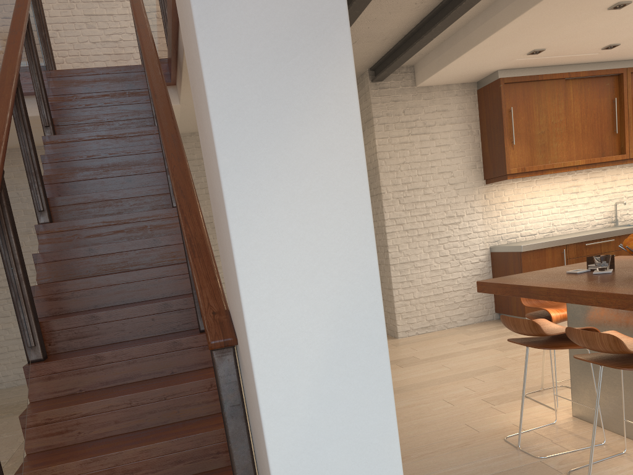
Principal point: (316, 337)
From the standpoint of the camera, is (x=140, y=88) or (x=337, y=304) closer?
(x=337, y=304)

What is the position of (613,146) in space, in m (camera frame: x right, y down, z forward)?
(3.53, -2.27, 6.40)

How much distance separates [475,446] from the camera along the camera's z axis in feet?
10.5

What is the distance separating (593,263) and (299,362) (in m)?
2.38

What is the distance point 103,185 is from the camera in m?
4.06

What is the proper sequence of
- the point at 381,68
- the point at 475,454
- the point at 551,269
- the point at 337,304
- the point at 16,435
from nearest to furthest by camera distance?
1. the point at 337,304
2. the point at 16,435
3. the point at 475,454
4. the point at 551,269
5. the point at 381,68

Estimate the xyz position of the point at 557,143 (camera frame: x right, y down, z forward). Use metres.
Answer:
(2.75, -2.22, 6.15)

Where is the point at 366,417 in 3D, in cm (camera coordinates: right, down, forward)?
(17, 26, 177)

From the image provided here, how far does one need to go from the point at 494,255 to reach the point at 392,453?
208 inches

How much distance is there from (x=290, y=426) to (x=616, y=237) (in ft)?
19.9

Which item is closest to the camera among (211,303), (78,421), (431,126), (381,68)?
(211,303)

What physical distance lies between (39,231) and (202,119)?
2.34m

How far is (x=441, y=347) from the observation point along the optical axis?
5.72 m

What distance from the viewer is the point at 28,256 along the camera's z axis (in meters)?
3.04

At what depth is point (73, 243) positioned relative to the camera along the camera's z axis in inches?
142

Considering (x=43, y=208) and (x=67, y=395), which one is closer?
(x=67, y=395)

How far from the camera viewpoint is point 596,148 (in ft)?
20.8

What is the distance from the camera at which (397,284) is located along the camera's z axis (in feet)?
20.8

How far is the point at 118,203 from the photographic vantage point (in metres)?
3.87

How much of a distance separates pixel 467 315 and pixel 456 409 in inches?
119

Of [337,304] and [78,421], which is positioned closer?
[337,304]

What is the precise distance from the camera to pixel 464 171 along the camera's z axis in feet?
20.9

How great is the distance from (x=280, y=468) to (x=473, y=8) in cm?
455
